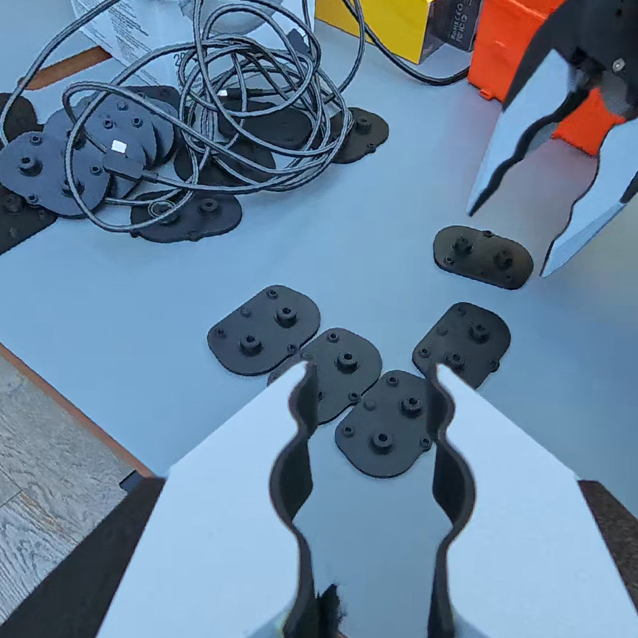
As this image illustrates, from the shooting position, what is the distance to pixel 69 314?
1.122 ft

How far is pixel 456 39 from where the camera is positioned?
0.56 meters

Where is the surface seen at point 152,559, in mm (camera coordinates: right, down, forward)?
(-24, 35, 76)

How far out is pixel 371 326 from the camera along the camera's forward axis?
13.67 inches

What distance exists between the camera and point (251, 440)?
10.2cm

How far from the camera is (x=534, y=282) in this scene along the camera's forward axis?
37.8 centimetres

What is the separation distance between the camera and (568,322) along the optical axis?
35.7 centimetres

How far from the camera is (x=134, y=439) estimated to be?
29.1 cm

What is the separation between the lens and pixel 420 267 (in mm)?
381

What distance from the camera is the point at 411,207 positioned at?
0.42m
